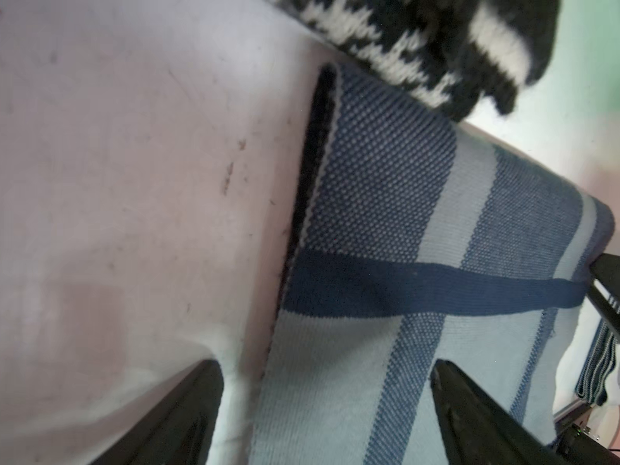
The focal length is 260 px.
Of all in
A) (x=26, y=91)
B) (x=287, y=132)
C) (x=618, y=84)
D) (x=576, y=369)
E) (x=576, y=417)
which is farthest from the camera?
(x=576, y=417)

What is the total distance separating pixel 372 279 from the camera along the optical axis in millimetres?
101

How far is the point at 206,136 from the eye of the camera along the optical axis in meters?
0.082

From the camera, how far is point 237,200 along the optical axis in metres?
0.090

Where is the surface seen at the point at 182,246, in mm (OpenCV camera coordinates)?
(-41, 4, 86)

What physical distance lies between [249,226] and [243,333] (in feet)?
0.130

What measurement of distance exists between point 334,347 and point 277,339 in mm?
24

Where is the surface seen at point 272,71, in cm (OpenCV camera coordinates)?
(-1.2, -4.9, 8.5)

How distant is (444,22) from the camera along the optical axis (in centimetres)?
6.7

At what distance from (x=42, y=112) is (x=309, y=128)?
0.071m

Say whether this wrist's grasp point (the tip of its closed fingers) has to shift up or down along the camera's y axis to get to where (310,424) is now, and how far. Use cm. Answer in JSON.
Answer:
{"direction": "down", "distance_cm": 2.4}

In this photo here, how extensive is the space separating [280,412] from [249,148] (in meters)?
0.092

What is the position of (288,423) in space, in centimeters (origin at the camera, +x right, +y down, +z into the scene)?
(-0.8, 7.0, 10.3)

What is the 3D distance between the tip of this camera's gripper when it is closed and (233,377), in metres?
0.037

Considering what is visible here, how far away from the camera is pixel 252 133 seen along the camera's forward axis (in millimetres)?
87

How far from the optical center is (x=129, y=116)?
7.2 centimetres

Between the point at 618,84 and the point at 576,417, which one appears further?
the point at 576,417

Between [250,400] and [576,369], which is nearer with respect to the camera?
[250,400]

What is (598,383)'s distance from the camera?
341mm

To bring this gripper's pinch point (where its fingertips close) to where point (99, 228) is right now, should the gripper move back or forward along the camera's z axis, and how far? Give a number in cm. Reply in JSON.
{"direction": "back", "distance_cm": 2.0}

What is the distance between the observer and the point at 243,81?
82 millimetres

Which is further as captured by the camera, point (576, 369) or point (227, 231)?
point (576, 369)

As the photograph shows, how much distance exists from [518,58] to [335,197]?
0.072m

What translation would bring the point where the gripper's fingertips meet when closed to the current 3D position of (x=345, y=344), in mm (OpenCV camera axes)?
(9, -7, 9)

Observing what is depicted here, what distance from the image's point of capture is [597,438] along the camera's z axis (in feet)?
1.638

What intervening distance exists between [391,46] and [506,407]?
223 mm

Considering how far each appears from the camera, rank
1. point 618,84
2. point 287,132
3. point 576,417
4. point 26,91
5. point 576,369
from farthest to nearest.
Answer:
point 576,417 → point 576,369 → point 618,84 → point 287,132 → point 26,91
